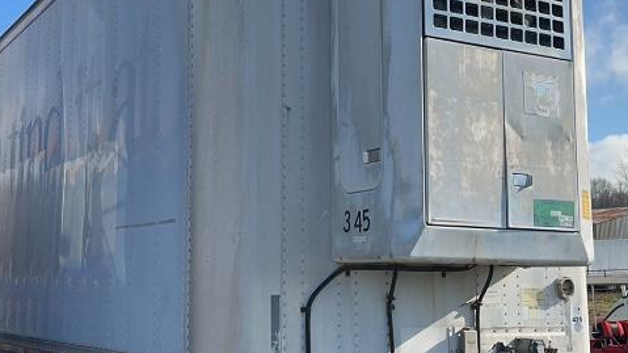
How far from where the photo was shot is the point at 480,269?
15.9ft

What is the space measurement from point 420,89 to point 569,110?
97cm

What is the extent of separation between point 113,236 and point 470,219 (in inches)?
84.2

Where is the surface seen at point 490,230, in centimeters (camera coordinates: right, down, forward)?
(82, 25, 433)

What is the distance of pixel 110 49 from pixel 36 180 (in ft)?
5.59

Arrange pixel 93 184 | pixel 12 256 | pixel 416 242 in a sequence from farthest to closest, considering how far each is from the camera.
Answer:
pixel 12 256
pixel 93 184
pixel 416 242

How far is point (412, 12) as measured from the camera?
423 cm

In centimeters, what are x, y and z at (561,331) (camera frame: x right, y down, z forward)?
(136, 85, 516)

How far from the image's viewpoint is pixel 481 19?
445 cm

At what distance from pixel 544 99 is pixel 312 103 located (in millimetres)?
1149

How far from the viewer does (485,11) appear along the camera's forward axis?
448 cm

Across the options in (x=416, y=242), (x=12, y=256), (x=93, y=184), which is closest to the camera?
(x=416, y=242)

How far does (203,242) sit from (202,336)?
0.43 meters

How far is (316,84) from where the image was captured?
456 centimetres

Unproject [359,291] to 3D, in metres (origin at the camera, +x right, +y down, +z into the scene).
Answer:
(0.22, 0.56, 4.52)

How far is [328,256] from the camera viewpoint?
4.48 metres

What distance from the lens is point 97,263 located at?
18.1ft

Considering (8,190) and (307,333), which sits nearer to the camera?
(307,333)

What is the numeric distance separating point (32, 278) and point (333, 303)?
316 centimetres

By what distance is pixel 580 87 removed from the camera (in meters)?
4.80

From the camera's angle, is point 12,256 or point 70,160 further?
point 12,256

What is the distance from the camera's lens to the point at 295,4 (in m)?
4.54

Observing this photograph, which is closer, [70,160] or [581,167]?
[581,167]
